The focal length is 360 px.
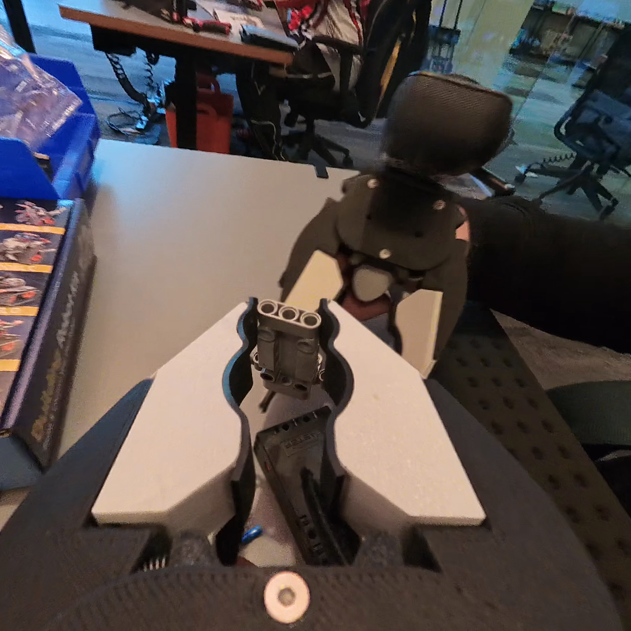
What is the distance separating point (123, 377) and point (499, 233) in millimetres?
317

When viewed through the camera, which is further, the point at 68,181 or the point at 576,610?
the point at 68,181

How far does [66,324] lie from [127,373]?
54 mm

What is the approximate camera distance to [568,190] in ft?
9.381

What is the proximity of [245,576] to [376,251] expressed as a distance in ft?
0.632

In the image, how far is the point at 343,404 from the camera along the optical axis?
0.086 meters

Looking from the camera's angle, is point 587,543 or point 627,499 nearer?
point 587,543

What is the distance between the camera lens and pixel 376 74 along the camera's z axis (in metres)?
1.845

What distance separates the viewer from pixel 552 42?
372.2 cm

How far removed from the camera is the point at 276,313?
12.9cm

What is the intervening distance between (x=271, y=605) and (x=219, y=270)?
349 millimetres

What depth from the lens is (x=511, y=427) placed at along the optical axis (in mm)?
289

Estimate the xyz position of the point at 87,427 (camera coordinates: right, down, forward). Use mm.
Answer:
(-154, 77, 228)

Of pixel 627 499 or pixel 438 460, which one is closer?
pixel 438 460

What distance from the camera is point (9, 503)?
18.7cm

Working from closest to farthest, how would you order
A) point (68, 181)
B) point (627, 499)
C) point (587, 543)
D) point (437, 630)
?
1. point (437, 630)
2. point (587, 543)
3. point (627, 499)
4. point (68, 181)

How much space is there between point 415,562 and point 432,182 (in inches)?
8.28

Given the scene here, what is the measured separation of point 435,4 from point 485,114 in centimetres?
434.1

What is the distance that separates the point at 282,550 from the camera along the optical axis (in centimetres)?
20.5

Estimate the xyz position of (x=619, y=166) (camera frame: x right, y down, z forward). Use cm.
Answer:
(196.2, -94.4, 261.9)

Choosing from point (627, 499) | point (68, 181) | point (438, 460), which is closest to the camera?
point (438, 460)

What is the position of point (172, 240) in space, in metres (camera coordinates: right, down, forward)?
(-0.155, -0.078, 0.389)

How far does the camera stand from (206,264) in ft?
1.228
